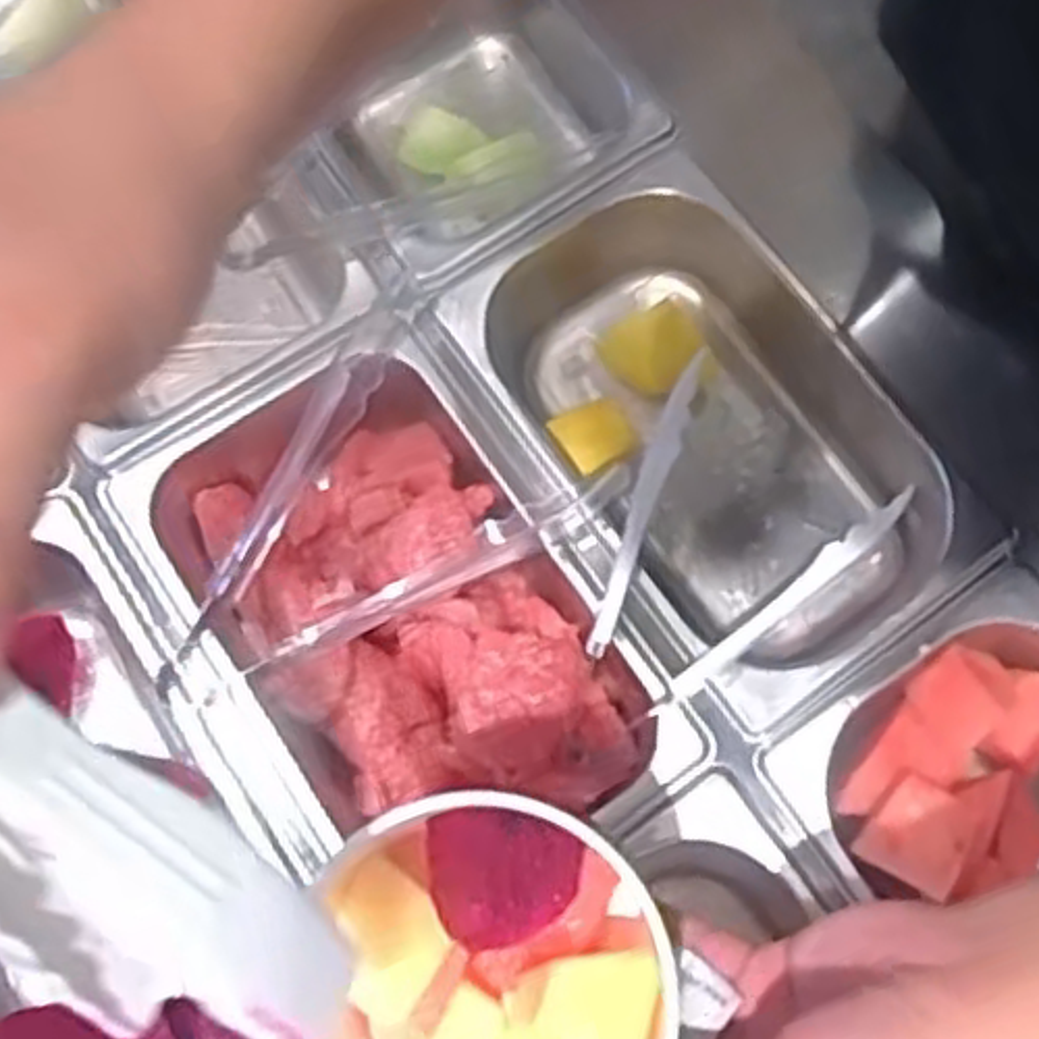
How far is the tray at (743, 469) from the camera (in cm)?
59.5
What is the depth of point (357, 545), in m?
0.51
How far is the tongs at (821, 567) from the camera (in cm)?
54.6
